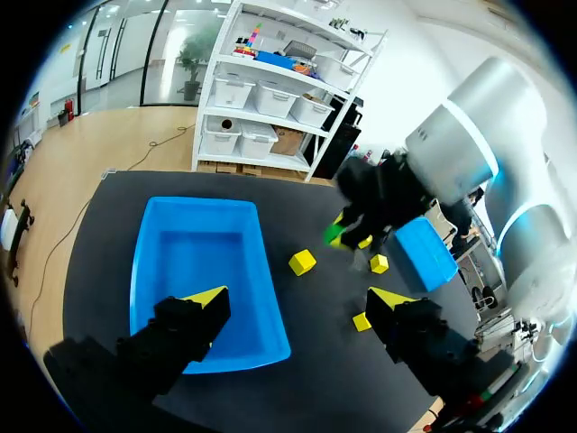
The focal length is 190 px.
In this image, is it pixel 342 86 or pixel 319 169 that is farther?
pixel 319 169

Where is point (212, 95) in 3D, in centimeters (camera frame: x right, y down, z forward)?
(-64.5, -95.0, 110.3)

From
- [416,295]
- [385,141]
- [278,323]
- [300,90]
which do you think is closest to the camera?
[278,323]

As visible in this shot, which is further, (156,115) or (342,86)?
(156,115)

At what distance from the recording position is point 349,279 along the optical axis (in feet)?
1.181

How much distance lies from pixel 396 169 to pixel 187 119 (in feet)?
8.159

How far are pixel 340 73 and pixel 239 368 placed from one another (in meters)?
1.662

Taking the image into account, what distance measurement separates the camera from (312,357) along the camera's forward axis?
0.751 ft

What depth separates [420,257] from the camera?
0.455 m

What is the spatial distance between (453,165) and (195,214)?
33.4 cm

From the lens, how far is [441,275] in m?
0.391

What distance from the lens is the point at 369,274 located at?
389mm

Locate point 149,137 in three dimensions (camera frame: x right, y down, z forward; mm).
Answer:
(-1509, -845, 1355)

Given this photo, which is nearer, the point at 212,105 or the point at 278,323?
the point at 278,323

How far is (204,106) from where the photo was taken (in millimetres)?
1033

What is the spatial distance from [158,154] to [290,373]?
181.6 centimetres

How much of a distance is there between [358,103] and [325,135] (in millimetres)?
625

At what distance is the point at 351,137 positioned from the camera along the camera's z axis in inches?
68.60

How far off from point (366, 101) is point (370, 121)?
284mm

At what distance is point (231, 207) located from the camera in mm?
276

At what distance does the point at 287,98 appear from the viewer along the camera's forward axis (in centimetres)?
119.8

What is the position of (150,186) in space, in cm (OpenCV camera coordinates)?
(-30.4, -7.1, 30.1)

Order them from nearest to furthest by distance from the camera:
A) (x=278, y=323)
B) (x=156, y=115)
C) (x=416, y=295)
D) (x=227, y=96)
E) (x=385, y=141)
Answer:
(x=278, y=323), (x=416, y=295), (x=227, y=96), (x=156, y=115), (x=385, y=141)
